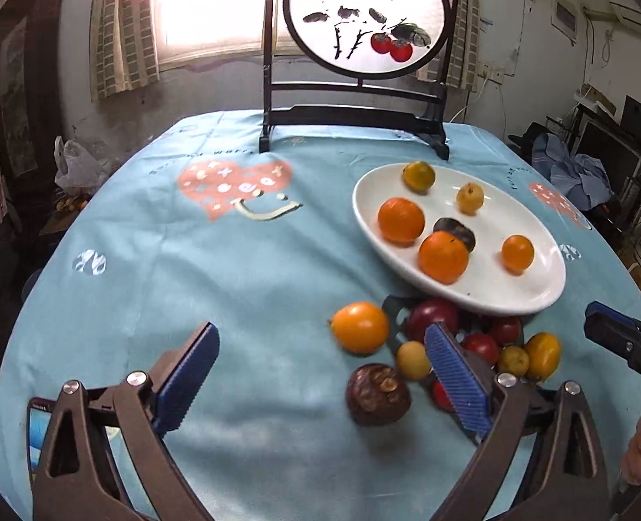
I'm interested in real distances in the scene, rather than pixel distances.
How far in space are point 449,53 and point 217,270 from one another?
551 mm

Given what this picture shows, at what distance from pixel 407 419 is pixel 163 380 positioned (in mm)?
147

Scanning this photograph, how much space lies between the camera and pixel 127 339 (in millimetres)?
164

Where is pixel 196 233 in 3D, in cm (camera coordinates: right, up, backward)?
(-12.8, 2.7, -25.3)

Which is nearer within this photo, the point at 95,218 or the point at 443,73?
the point at 95,218

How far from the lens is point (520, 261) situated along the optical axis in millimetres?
213

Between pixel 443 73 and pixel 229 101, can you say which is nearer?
pixel 443 73

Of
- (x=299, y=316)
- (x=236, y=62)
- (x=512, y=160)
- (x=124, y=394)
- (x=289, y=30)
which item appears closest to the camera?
(x=124, y=394)

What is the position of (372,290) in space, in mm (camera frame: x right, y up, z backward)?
(43, -25, -217)

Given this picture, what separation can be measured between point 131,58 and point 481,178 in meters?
1.220

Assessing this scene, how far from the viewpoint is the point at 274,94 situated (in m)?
0.914

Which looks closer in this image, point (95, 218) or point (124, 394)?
point (124, 394)

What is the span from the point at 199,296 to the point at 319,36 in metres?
0.467

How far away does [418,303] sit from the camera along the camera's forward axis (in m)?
0.212

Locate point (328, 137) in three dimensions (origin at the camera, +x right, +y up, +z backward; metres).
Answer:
(0.015, 0.232, -0.467)

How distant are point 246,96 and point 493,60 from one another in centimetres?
117.5

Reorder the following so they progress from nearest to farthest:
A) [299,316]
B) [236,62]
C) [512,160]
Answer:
1. [299,316]
2. [512,160]
3. [236,62]

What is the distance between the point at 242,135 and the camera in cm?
46.4

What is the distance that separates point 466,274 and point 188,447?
26.4 centimetres

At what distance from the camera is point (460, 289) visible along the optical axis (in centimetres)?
21.0

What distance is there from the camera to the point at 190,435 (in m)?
0.128

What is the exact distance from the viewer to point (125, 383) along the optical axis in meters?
0.062

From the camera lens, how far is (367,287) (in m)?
0.220
